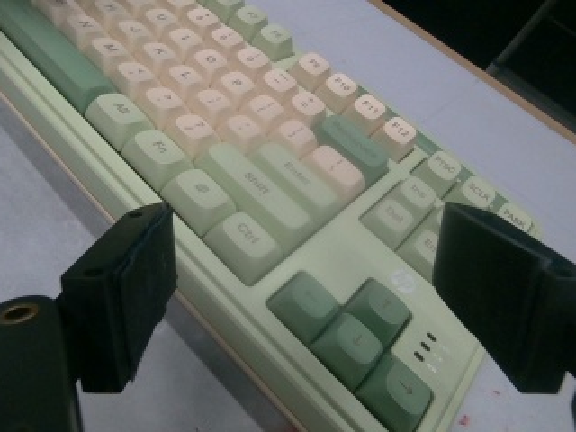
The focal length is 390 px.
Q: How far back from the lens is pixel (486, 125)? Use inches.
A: 13.0 inches
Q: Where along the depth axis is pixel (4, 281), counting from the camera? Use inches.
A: 4.8 inches
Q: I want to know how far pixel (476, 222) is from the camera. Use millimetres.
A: 87 millimetres
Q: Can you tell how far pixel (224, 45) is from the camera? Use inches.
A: 7.6 inches
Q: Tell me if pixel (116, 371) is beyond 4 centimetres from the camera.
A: Yes
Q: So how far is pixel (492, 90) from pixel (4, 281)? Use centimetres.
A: 41.3 centimetres
